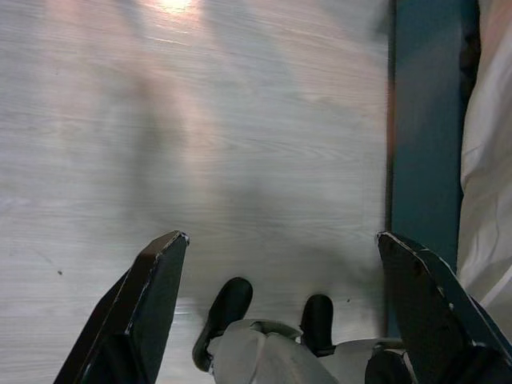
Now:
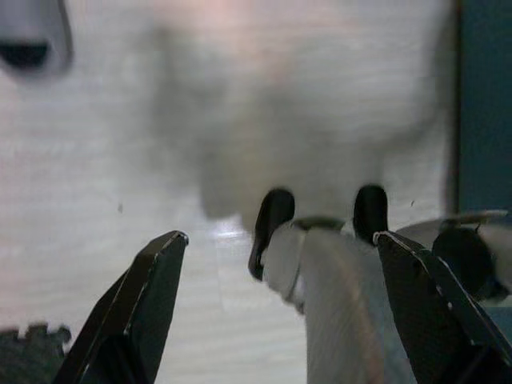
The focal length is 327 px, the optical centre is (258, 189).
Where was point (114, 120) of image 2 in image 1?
[78, 184]
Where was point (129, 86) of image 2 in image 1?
[101, 155]
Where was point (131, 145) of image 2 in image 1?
[89, 210]
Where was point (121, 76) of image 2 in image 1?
[95, 146]
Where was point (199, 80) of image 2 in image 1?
[168, 161]
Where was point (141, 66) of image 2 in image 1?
[116, 141]
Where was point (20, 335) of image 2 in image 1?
out of view
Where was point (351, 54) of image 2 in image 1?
[305, 161]
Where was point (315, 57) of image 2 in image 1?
[274, 158]
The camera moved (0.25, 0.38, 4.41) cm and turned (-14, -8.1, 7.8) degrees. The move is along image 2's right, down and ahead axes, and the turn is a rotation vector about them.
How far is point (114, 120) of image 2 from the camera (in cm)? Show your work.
Match in image 1: (78, 184)
Lens distortion: small
Without the rotation = (78, 184) rotated by (14, 8.1, -7.8) degrees = (126, 126)
Shift in x = 126 − 114 = 12 px
Pixels from centre = 126 − 258 = -132 px
Depth = (focal length × move right − pixels from centre × move ahead) ÷ shift = (327 × 0.25 − (-132) × 4.41) ÷ 12 = (81.75 − (-582.12)) ÷ 12 = 663.87 ÷ 12 = 55.3 cm
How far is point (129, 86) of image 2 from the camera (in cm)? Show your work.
Match in image 1: (101, 155)
Lens distortion: small
Without the rotation = (101, 155) rotated by (14, 8.1, -7.8) degrees = (140, 94)
Shift in x = 140 − 129 = 11 px
Pixels from centre = 140 − 258 = -118 px
Depth = (focal length × move right − pixels from centre × move ahead) ÷ shift = (327 × 0.25 − (-118) × 4.41) ÷ 11 = (81.75 − (-520.38)) ÷ 11 = 602.13 ÷ 11 = 54.7 cm
